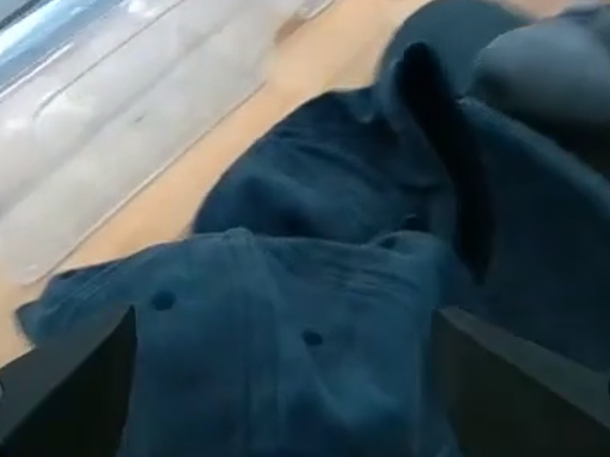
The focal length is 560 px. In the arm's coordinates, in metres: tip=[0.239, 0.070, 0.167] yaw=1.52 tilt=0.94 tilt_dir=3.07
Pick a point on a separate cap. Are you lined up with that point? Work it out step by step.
Separate cap: at (291, 447)
Spot straight below the gripper: (268, 452)
Gap right in the picture: about 0.008 m
Gap up in the picture: about 0.002 m
Picture right, in the arm's axes = (cos(yaw), sin(yaw)) = (cos(1.52), sin(1.52)) = (0.051, 0.999)
Picture up, in the arm's axes = (-sin(yaw), cos(yaw)) = (-0.999, 0.051)
Move = gap right * picture right + gap up * picture up = 0.008 * (0.051, 0.999) + 0.002 * (-0.999, 0.051) = (-0.002, 0.008) m
Target = tip + move = (0.239, 0.070) + (-0.002, 0.008) = (0.237, 0.078) m
Length of the move = sqrt((-0.002)^2 + 0.008^2) = 0.008 m
Lined up (within 0.02 m)? 0.008 < 0.02, so yes
